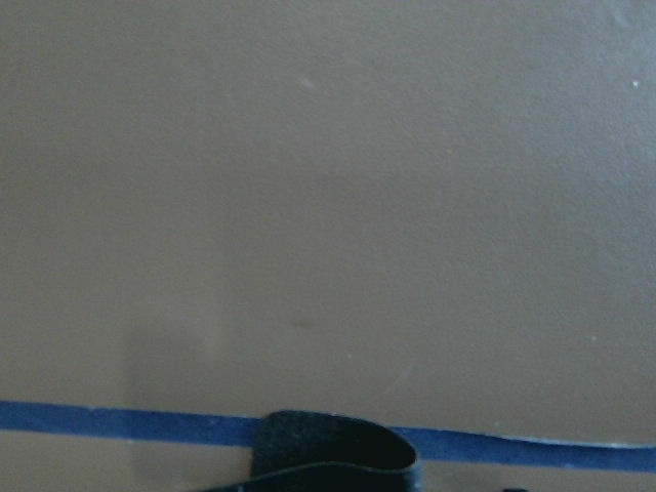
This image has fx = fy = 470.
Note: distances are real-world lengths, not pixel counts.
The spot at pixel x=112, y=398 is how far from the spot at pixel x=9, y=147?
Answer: It comes to 0.087 metres.
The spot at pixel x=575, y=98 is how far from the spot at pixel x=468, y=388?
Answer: It comes to 0.094 metres.
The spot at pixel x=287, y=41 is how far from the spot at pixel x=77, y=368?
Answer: It comes to 0.124 metres.
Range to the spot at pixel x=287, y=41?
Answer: 0.143 metres from the camera.
